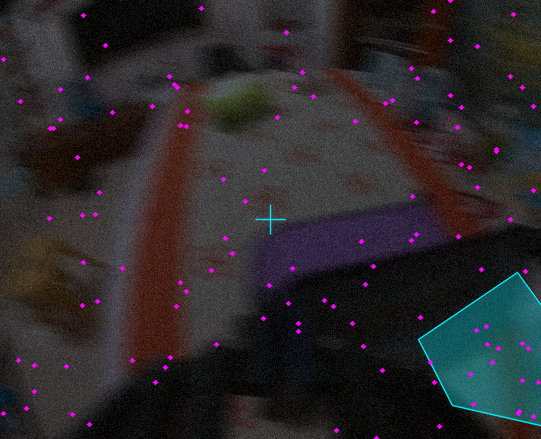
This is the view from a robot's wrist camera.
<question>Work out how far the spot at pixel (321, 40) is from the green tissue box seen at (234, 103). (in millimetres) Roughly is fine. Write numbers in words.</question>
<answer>One thousand five hundred eighty millimetres</answer>
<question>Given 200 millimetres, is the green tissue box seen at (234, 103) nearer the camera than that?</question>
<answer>No</answer>
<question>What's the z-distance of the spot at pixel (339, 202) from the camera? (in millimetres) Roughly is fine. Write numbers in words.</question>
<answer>Three hundred forty-one millimetres</answer>
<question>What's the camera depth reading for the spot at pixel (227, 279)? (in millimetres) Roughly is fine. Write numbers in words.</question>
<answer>Two hundred seventy-nine millimetres</answer>
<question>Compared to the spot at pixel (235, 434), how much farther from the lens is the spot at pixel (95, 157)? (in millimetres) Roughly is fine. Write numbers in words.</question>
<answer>One thousand four hundred sixty-one millimetres</answer>
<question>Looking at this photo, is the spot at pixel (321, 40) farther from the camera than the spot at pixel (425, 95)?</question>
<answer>Yes</answer>
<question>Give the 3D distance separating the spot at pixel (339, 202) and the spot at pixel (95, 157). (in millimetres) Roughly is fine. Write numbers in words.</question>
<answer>Two thousand one hundred thirteen millimetres</answer>
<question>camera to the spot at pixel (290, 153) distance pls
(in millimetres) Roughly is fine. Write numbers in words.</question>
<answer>Four hundred fourteen millimetres</answer>
